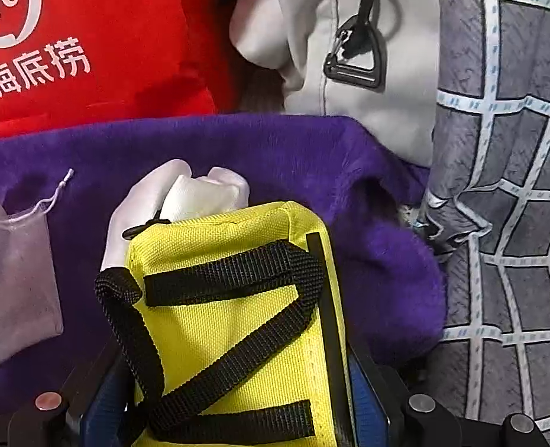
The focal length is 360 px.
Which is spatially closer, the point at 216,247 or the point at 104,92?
the point at 216,247

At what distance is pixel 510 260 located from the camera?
0.535ft

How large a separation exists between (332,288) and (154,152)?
0.162 metres

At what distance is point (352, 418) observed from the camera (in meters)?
0.087

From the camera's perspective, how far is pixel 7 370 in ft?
0.519

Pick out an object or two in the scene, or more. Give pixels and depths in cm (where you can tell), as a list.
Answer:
- grey fabric bag (347, 12): 16.5 cm
- clear mesh pouch (4, 284)
- yellow pouch (246, 337): 10.0 cm
- glove (193, 196): 14.8 cm

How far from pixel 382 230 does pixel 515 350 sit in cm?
8.6

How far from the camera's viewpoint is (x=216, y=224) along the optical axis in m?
0.113

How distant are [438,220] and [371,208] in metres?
0.031

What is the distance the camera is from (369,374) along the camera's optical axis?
0.284ft

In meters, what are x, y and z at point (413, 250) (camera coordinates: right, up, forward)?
(0.058, -0.011, 0.144)

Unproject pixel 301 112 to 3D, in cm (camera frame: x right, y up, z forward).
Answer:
(1.7, 6.7, 21.3)

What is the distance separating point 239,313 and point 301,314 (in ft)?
0.061

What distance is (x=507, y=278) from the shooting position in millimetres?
156

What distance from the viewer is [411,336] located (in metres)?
0.134

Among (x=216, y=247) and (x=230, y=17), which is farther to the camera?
(x=230, y=17)

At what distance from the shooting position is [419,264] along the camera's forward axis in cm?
14.2

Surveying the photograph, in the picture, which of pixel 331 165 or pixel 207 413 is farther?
pixel 331 165
